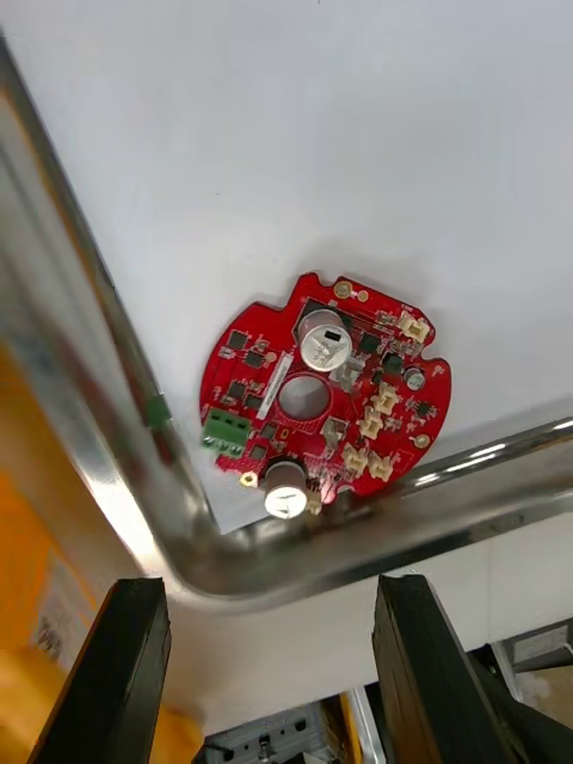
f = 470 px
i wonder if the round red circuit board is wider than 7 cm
yes
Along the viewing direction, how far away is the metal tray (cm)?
18.7 cm
